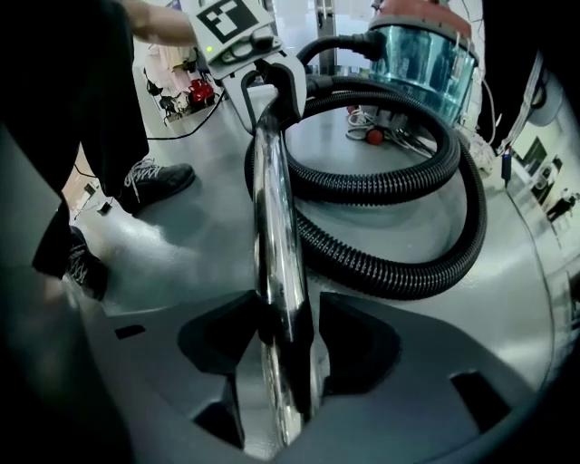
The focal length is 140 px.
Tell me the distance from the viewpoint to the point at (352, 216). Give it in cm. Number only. 20.2
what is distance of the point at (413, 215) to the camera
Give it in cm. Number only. 18.8
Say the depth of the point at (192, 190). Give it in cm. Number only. 29.2
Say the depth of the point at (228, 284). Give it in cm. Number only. 16.7
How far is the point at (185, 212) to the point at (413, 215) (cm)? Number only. 44.2
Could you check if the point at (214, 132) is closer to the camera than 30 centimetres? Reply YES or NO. NO
